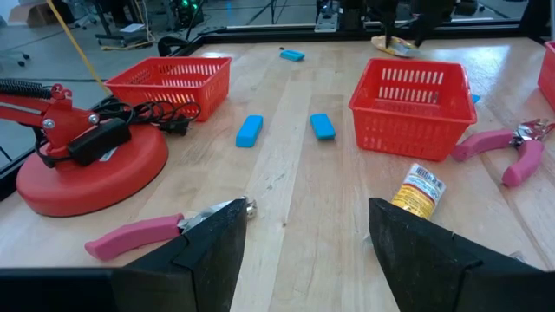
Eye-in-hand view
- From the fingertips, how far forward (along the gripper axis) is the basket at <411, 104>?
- 0.293 m.
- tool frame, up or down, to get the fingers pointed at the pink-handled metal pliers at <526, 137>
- Down.
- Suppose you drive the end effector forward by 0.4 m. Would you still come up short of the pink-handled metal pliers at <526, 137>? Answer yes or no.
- No.
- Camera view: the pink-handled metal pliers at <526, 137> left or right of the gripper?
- Right.
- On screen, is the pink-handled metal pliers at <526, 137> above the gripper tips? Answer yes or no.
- Yes.
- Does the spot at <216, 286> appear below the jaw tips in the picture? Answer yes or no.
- Yes.
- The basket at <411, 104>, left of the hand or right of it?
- Right.
